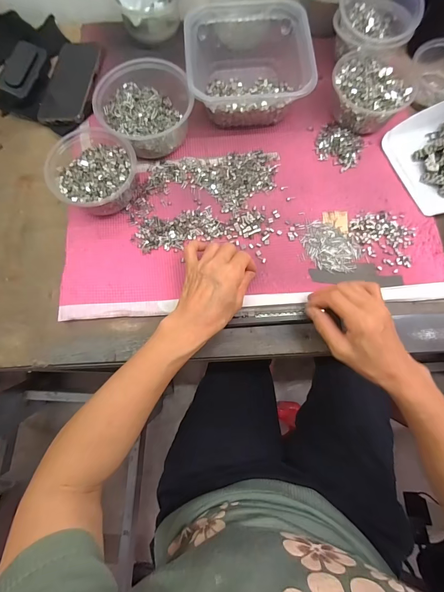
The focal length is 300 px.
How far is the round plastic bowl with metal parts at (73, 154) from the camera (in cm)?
42.0
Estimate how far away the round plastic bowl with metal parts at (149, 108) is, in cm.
43.9
